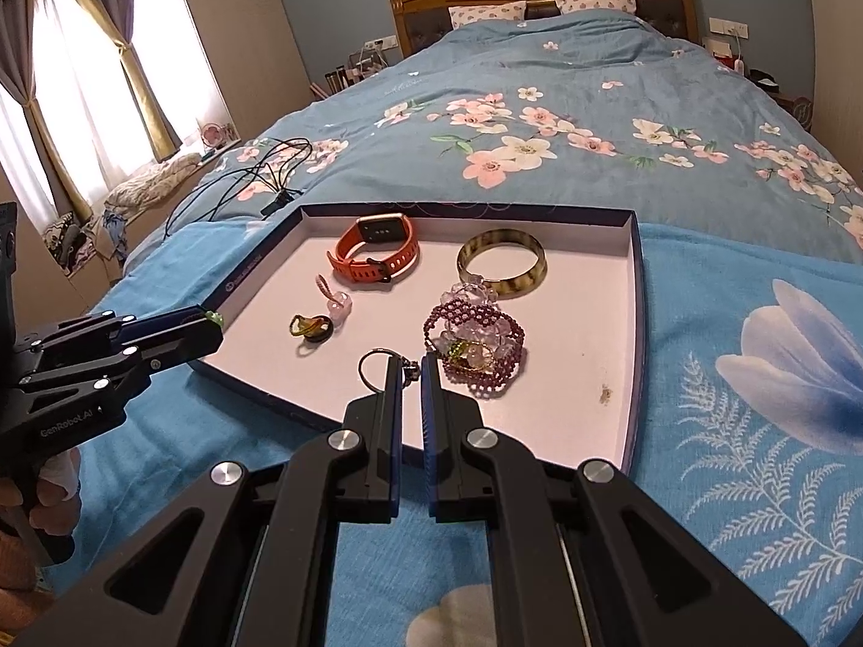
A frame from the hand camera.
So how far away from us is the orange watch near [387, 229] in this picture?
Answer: 30.9 centimeters.
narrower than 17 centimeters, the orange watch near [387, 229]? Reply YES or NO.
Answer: YES.
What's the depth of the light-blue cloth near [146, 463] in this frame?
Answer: Roughly 19.4 centimeters.
